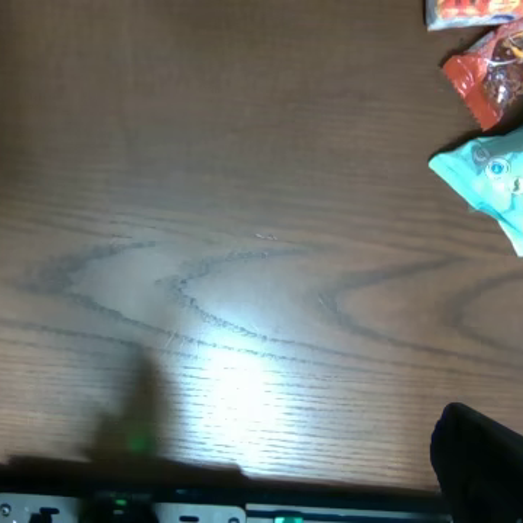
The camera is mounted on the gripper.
Operator: left or right of the jaws: the red-and-orange snack packet at pixel x=507, y=60
[A] left [B] right
Robot: B
Operator: How far is the pale teal pack at pixel x=516, y=172 from the end effector fingertips?
[A] 1 inch [B] 5 inches [C] 11 inches [D] 2 inches
Robot: C
Operator: If the hand keeps moving straight where it points, how far until the fingertips are level with the red-and-orange snack packet at pixel x=507, y=60?
[A] 10 inches [B] 4 inches [C] 6 inches
Robot: A
